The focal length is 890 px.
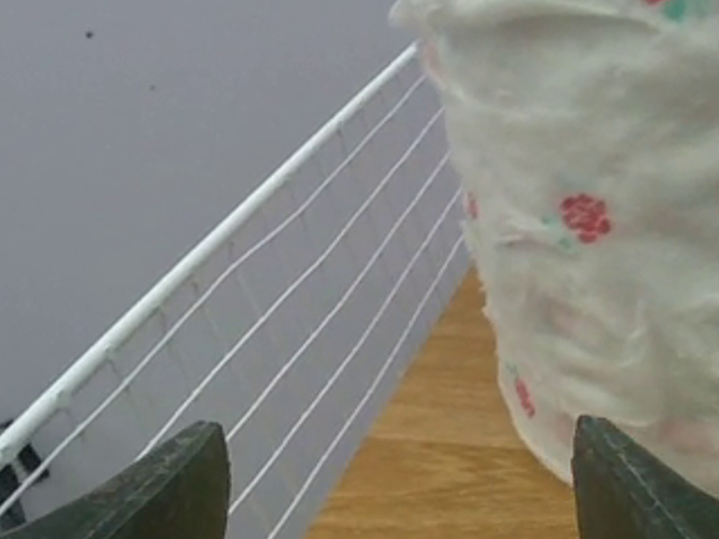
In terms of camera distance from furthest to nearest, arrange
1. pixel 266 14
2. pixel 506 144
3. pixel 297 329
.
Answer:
pixel 297 329 > pixel 266 14 > pixel 506 144

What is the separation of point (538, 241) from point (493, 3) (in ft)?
0.133

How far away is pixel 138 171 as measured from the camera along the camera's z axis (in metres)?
0.391

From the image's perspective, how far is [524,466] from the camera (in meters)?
0.190

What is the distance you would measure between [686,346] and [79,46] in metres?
0.303

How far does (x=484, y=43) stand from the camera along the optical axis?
0.448 ft

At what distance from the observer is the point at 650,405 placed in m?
0.147

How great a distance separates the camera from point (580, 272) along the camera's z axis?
14.4cm

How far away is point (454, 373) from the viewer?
227mm

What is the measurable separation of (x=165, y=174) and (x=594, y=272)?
27.8 cm

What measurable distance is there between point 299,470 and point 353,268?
0.391ft

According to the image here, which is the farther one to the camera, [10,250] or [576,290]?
[10,250]

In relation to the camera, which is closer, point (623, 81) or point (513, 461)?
point (623, 81)

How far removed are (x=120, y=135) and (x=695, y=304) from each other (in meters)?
0.301

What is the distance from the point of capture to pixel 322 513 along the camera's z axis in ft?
0.645

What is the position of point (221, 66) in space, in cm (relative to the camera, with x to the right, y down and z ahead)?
(-5.4, -8.1, 36.4)

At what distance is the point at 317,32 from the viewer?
0.351 meters

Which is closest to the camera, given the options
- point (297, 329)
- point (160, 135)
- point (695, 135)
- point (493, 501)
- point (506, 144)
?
point (695, 135)

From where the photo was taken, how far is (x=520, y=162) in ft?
0.469

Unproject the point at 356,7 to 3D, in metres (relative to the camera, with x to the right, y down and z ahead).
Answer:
(-0.001, -0.100, 0.345)

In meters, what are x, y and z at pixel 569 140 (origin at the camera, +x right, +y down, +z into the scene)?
(0.032, -0.019, 0.132)

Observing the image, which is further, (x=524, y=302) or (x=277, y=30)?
(x=277, y=30)
